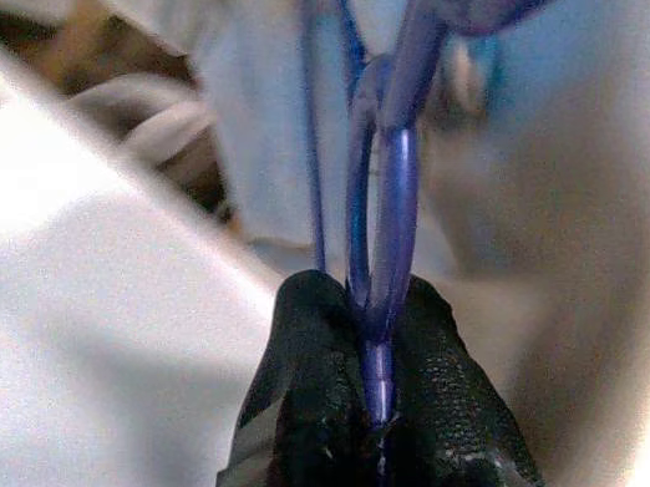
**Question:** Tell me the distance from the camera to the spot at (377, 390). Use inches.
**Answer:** Roughly 2.6 inches

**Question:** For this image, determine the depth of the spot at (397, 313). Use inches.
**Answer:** Roughly 2.8 inches

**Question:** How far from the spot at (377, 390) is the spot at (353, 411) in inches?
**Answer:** Roughly 0.2 inches

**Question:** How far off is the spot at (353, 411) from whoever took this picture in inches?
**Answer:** Roughly 2.5 inches

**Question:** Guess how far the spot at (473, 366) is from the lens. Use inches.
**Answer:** Roughly 2.7 inches

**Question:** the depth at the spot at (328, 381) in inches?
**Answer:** Roughly 2.5 inches

